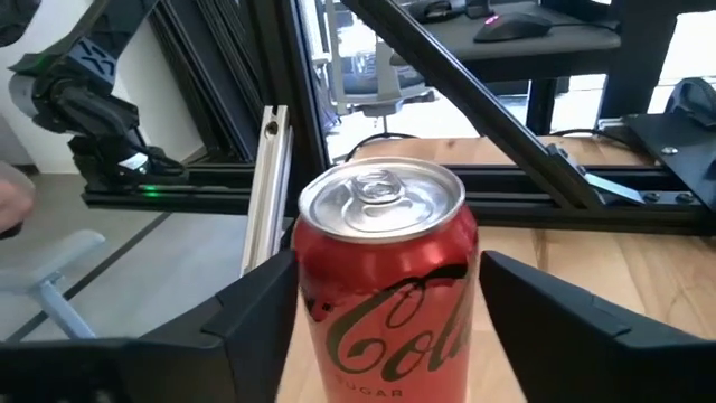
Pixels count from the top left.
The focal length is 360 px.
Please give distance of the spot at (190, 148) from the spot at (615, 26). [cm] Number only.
216.8

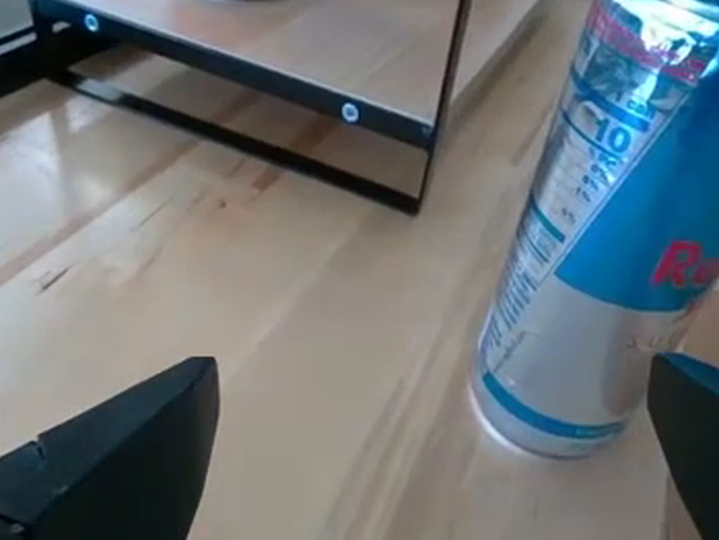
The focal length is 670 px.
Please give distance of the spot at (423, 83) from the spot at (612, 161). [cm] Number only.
15.9

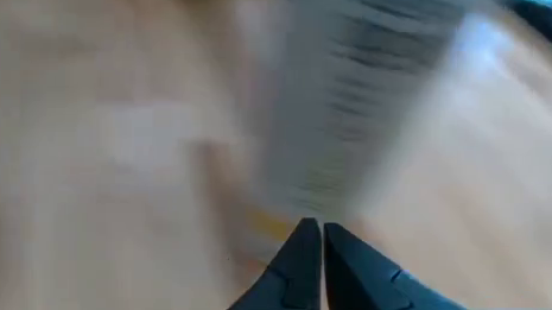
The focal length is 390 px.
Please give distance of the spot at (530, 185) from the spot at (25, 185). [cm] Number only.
31.3

